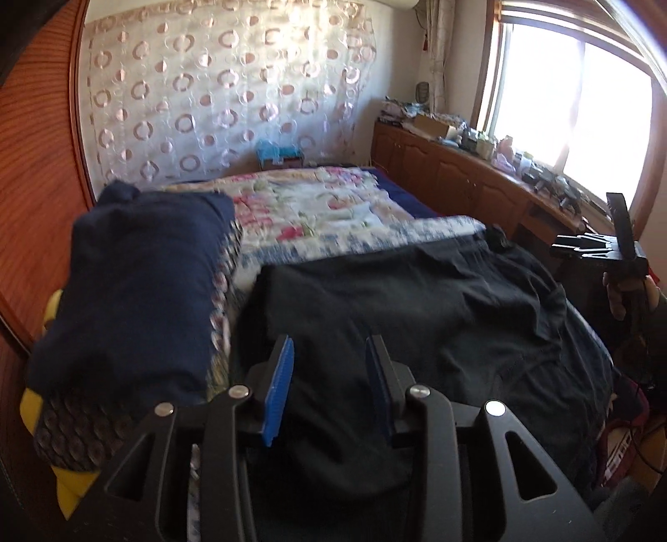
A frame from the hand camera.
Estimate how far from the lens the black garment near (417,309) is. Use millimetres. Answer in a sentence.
Looking through the camera, the black garment near (417,309) is about 275 millimetres away.
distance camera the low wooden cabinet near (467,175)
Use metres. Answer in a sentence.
The camera sees the low wooden cabinet near (467,175) at a depth of 1.339 metres.
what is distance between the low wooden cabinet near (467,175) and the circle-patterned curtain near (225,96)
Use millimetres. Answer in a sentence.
The estimated distance from the circle-patterned curtain near (225,96) to the low wooden cabinet near (467,175) is 1721 millimetres.
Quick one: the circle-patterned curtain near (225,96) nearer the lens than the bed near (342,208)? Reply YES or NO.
NO
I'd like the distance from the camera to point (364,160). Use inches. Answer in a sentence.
From the lens, point (364,160) is about 86.2 inches away.
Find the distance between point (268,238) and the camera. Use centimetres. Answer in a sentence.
The distance from the camera to point (268,238) is 83.6 centimetres.
